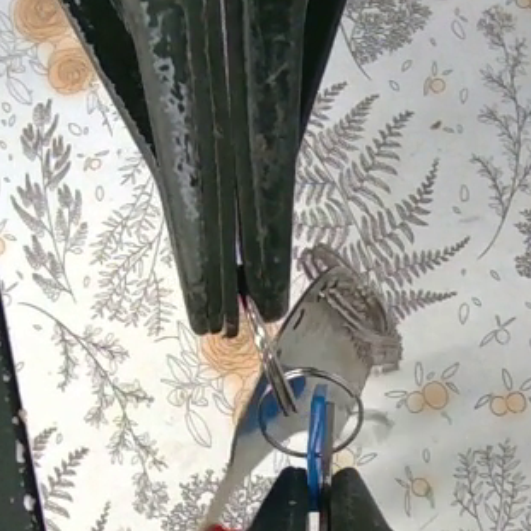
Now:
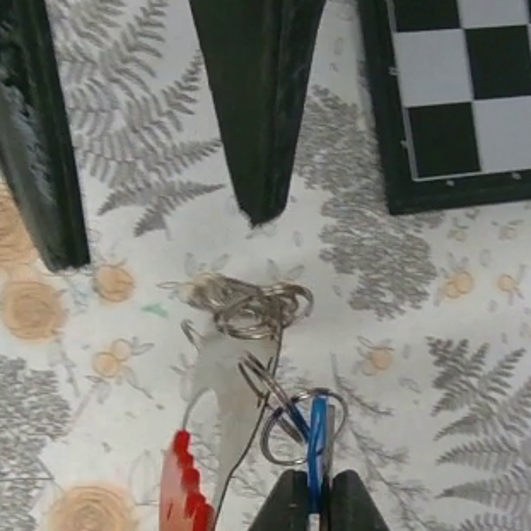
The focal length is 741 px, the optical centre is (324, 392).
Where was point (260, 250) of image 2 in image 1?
[493, 358]
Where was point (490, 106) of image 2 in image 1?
out of view
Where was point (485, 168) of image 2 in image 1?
out of view
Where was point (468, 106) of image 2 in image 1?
out of view
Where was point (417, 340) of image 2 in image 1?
out of view
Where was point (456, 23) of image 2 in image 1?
out of view
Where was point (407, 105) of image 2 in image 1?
out of view
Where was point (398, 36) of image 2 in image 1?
out of view
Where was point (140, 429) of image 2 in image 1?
out of view
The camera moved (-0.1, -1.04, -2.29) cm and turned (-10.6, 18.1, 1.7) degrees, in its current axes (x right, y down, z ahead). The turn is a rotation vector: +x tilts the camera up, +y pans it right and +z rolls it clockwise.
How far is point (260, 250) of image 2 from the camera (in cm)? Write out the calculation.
Match in image 1: (493, 358)
Lens distortion: small
Without the rotation = (493, 358) rotated by (10.6, -18.1, -1.7) degrees = (253, 217)
Disparity in y = 217 − 250 = -33 px
Pixels from centre = 217 − 392 = -175 px
Depth = (focal length × move down − pixels from centre × move ahead) / disparity = (741 × (-1.04) − (-175) × (-2.29)) / (-33) = (-770.64 − 400.75) / (-33) = -1171.39 / (-33) = 35.5 cm
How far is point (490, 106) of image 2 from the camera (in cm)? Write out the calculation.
Match in image 1: out of view, so can't triangulate
Depth ≈ 36.5 cm
